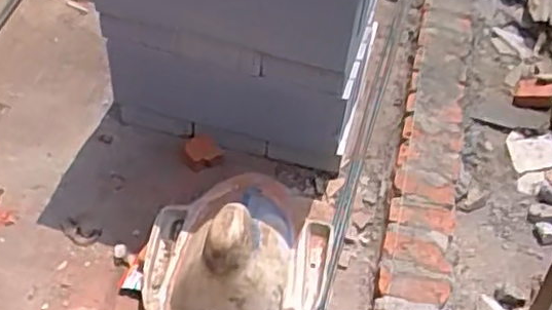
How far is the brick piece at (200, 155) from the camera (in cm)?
177.1
